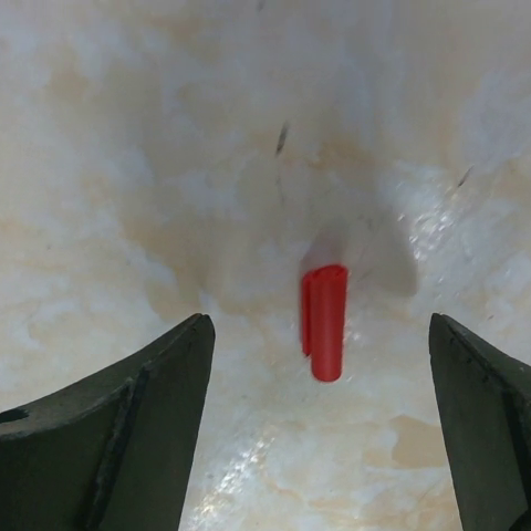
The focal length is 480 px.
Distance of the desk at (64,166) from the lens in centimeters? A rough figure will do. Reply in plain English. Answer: Around 14 centimetres.
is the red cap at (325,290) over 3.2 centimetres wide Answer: No.
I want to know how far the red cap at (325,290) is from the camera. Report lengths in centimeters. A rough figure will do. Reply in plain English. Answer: Roughly 15 centimetres.
